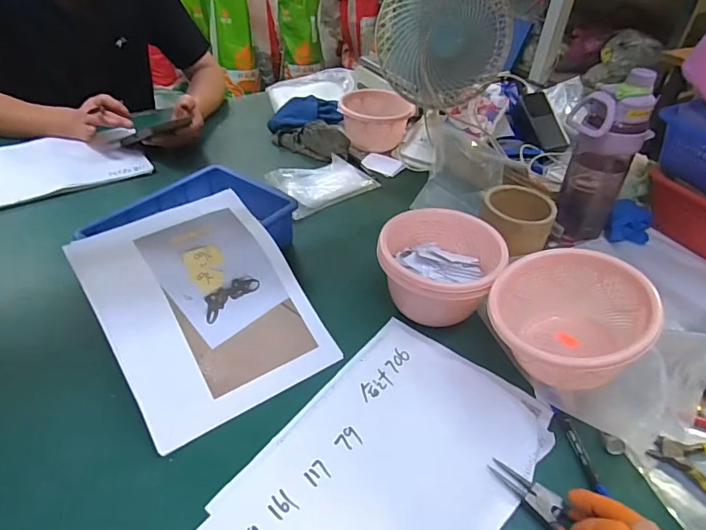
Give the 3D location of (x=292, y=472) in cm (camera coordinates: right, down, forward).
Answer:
(-5.6, 19.1, 41.5)

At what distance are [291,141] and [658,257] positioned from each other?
67.7cm

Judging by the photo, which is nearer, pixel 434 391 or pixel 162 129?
pixel 434 391

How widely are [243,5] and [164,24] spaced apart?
1.729 metres

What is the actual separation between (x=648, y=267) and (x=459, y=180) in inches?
12.81

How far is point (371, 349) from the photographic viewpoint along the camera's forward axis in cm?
53.0

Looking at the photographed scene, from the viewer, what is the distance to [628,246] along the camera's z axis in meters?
0.708

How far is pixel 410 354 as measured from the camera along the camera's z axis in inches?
20.47

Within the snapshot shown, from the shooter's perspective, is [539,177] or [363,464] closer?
[363,464]

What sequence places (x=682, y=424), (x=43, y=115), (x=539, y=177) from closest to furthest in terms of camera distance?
(x=682, y=424), (x=539, y=177), (x=43, y=115)

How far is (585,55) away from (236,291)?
221.3 centimetres

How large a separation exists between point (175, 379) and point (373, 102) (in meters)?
0.713

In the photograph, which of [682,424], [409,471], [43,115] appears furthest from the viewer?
[43,115]

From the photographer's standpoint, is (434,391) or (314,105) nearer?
(434,391)

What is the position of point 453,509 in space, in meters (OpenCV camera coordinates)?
(0.089, 0.216, 0.398)

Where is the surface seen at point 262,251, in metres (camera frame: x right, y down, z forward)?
(-0.114, -0.017, 0.564)

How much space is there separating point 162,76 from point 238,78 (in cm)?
42.7

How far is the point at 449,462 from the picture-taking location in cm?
42.9

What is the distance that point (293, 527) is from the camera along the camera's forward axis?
1.251ft

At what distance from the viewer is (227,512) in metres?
0.389

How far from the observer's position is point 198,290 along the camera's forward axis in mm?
508

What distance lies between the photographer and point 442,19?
72.0 centimetres

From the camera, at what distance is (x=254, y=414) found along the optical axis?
46.5 centimetres
